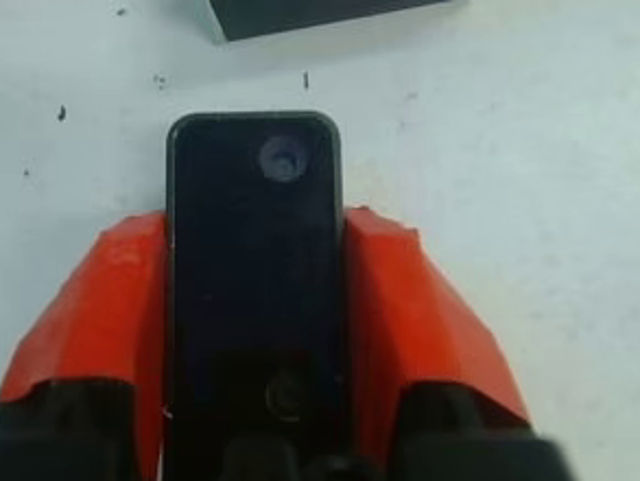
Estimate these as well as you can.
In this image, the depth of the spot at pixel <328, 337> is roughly 4.2 inches.
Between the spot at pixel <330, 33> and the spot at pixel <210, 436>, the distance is 3.1 inches.
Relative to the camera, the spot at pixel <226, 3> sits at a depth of 4.7 inches.
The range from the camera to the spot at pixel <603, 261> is 4.7 inches.
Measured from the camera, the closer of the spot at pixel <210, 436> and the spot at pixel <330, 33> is the spot at pixel <210, 436>.
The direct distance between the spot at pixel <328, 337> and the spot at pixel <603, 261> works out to 2.0 inches.
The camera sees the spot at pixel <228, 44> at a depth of 5.1 inches.
